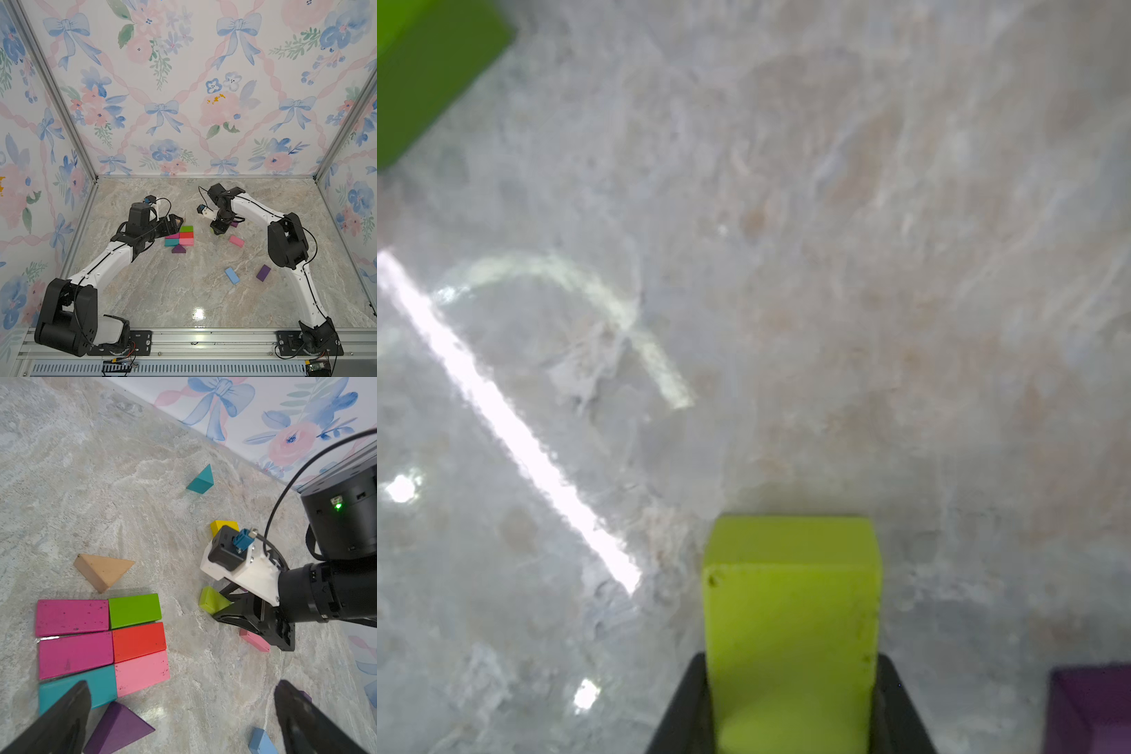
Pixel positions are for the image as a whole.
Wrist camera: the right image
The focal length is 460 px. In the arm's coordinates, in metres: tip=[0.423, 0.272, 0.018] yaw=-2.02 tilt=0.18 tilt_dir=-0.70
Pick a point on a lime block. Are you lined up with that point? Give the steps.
Lime block: pixel (794, 588)
Going straight down, the gripper lands at: (798, 679)
Gap right in the image ~ -0.001 m
Gap up in the image ~ 0.028 m
Image right, in the arm's axes = (cos(yaw), sin(yaw)) = (cos(-2.02), sin(-2.02)) = (-0.434, -0.901)
Image up, in the arm's axes = (-sin(yaw), cos(yaw)) = (0.901, -0.434)
Move = gap right * image right + gap up * image up = -0.001 * (-0.434, -0.901) + 0.028 * (0.901, -0.434) = (0.026, -0.011) m
Goal = tip + move = (0.423, 0.272) + (0.026, -0.011) = (0.449, 0.261) m
Distance to move = sqrt(0.026**2 + (-0.011)**2) = 0.028 m
Lined up (within 0.02 m)? 0.028 >= 0.02, so no
